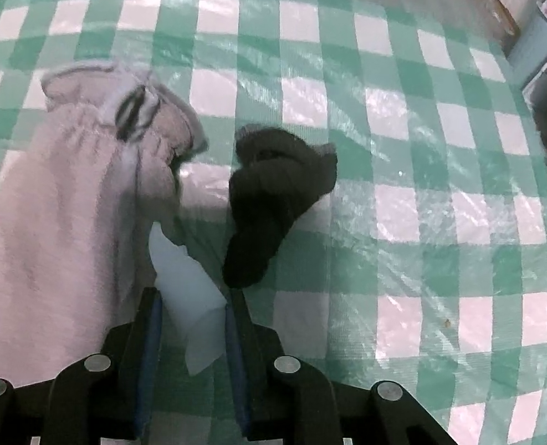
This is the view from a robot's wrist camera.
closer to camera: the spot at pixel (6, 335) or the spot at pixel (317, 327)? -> The spot at pixel (6, 335).
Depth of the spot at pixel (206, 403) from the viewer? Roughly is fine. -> ~15 centimetres.
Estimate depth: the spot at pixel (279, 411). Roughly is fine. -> ~7 centimetres.
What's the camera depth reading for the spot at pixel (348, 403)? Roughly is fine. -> ~7 centimetres.
